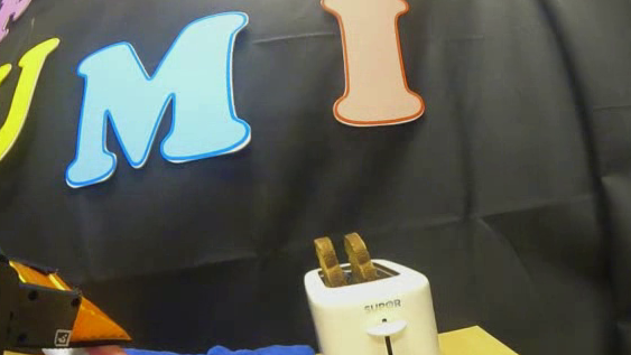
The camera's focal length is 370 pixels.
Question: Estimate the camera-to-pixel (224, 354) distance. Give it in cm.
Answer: 47.5 cm

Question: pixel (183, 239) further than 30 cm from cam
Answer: Yes

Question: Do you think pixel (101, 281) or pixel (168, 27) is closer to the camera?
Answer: Pixel (101, 281)

